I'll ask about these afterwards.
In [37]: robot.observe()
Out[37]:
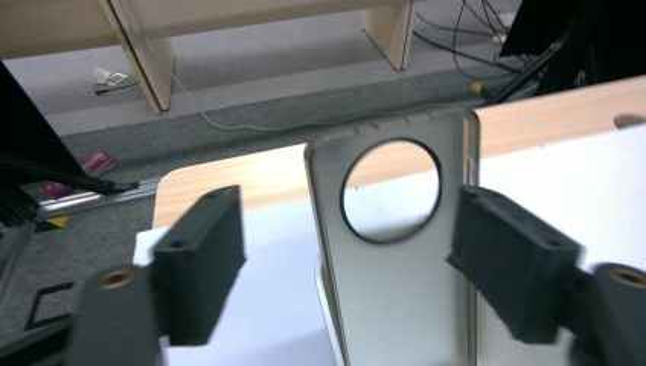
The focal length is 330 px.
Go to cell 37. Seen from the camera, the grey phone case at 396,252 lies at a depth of 162 millimetres.
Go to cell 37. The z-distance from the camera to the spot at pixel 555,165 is 324 millimetres.
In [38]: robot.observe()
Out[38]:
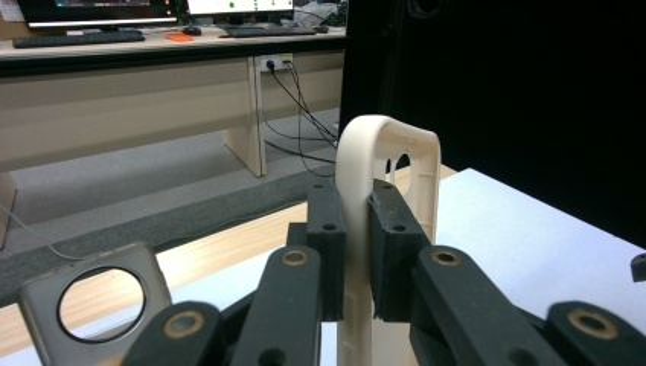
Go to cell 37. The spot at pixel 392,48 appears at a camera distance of 1676 millimetres.
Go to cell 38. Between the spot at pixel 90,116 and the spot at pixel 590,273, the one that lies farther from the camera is the spot at pixel 90,116.
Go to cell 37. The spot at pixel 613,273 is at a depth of 64 millimetres.
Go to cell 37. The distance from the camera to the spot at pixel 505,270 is 78 millimetres.
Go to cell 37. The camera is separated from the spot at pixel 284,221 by 293 millimetres.
